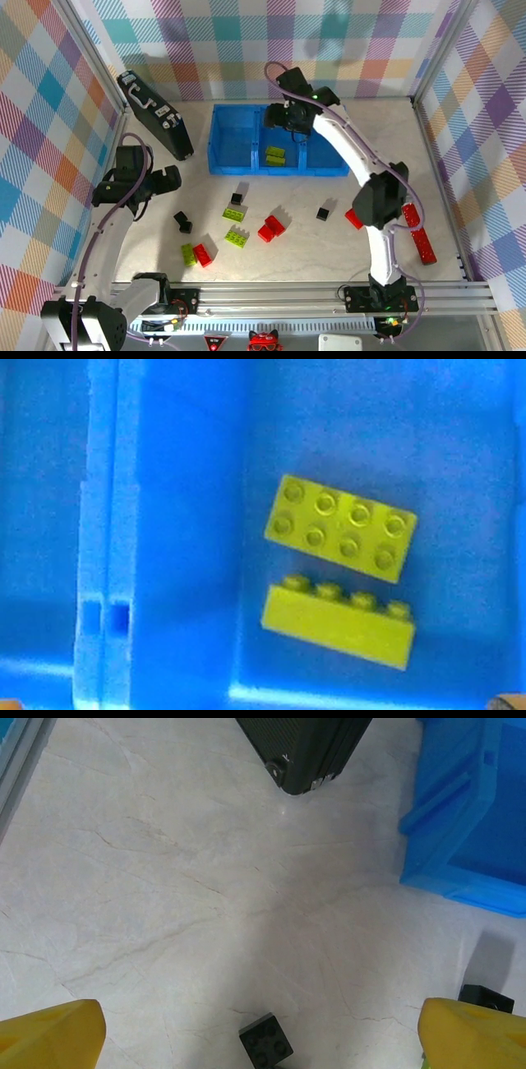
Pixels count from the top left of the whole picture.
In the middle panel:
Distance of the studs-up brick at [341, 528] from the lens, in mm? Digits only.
279
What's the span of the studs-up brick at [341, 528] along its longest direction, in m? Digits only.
0.064
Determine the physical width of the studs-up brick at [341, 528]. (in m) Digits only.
0.032
